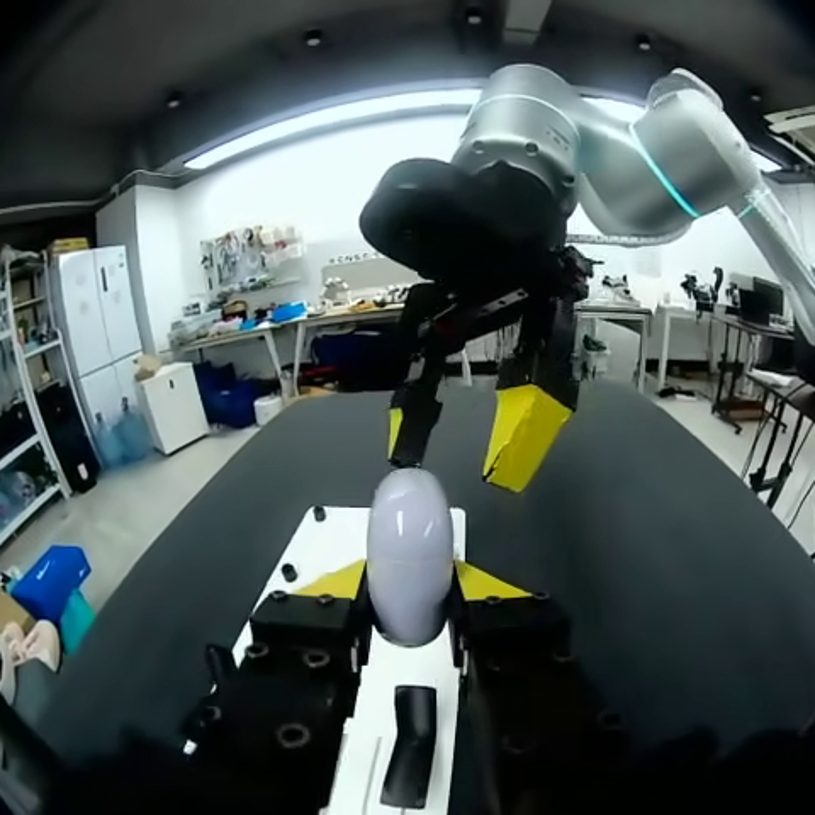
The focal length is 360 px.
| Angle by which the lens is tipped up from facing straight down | 68° |
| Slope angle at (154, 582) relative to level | 0° |
